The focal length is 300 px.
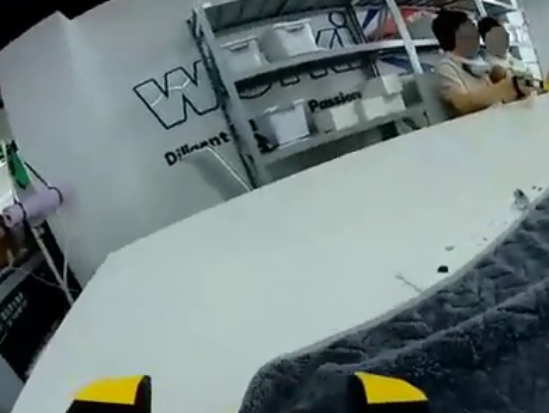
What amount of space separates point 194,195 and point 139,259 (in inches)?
63.19

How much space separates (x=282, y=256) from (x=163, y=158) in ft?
6.30

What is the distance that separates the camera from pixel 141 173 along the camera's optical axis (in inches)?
79.29

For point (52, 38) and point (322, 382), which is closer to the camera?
point (322, 382)

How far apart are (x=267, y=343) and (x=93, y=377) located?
0.20m

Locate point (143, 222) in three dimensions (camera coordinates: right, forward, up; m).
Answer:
(-0.976, 2.070, -0.104)

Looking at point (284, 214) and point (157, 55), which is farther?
point (157, 55)

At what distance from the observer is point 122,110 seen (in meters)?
1.90

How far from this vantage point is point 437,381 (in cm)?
12.2

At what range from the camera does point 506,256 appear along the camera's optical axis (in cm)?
19.5

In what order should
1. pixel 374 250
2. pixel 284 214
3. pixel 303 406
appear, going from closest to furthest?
pixel 303 406
pixel 374 250
pixel 284 214

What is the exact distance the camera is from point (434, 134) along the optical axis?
0.77 metres

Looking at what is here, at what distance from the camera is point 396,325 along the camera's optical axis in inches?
7.10

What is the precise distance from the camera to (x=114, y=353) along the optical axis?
266 millimetres

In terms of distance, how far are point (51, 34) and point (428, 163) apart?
2673 mm

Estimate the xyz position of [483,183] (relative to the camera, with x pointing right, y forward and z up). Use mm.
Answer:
(303, 352, 43)

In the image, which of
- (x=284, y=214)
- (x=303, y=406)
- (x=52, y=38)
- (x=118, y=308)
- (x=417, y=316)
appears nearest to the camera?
(x=303, y=406)

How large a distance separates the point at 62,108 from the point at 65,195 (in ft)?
2.23

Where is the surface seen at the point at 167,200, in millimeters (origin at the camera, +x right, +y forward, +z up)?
(-786, 2098, 58)

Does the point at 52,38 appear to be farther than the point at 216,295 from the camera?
Yes

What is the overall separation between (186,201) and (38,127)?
1386 mm

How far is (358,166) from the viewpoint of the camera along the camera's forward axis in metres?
0.67

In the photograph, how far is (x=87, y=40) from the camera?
5.563 feet
